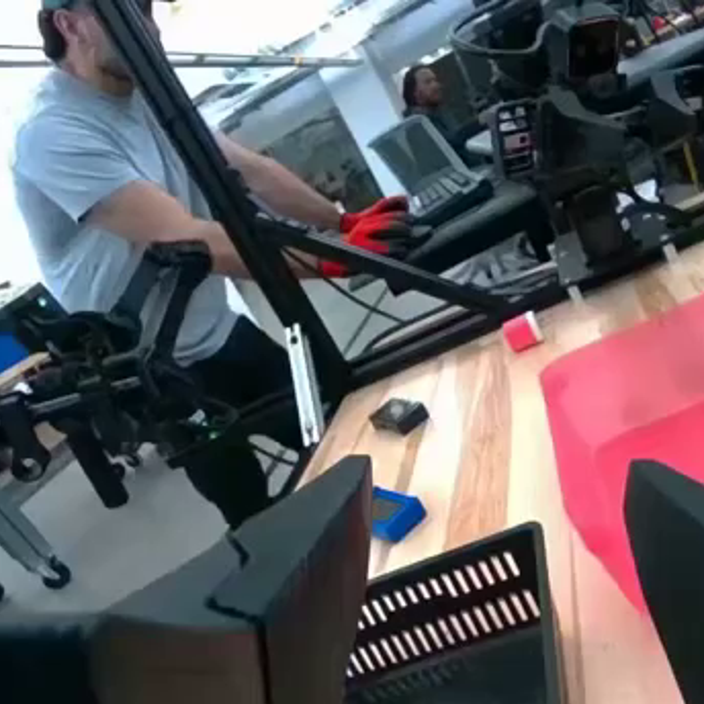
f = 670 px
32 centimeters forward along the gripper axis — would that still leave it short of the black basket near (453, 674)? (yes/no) No.
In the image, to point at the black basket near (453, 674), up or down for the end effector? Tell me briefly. Needs to go down.
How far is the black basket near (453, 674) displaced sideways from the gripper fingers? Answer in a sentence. My estimate is 0.4 centimeters left.
